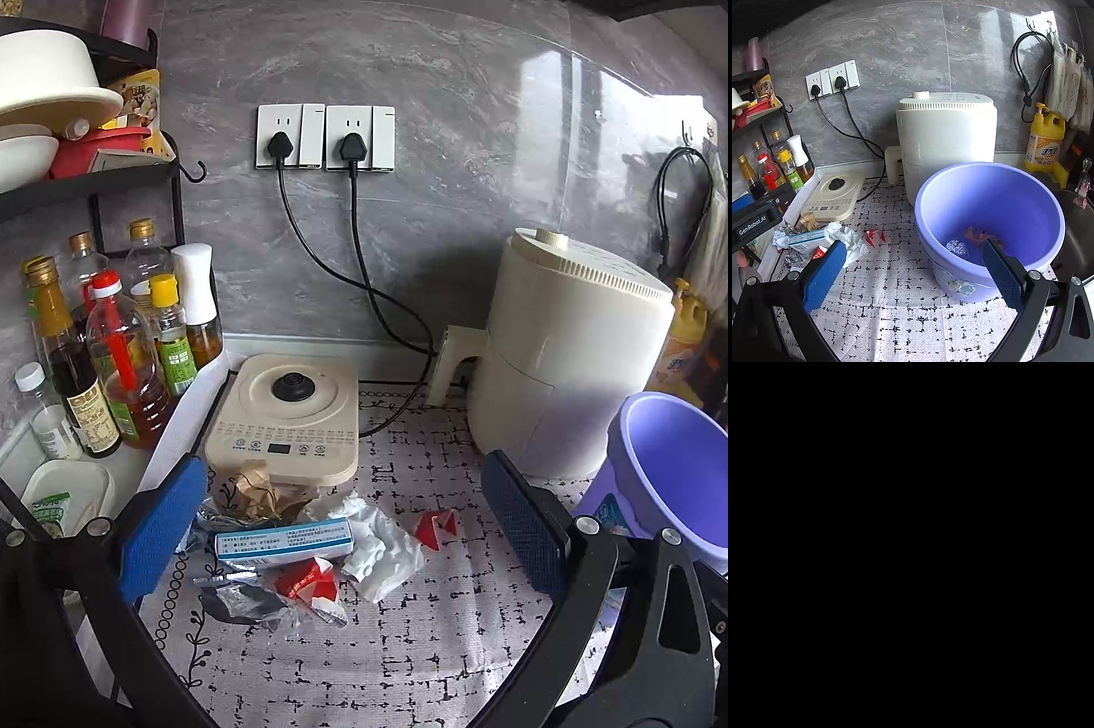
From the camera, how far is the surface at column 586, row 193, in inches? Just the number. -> 15.6
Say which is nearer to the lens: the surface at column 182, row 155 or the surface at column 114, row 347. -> surface at column 114, row 347
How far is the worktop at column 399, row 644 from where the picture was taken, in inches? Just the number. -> 8.4
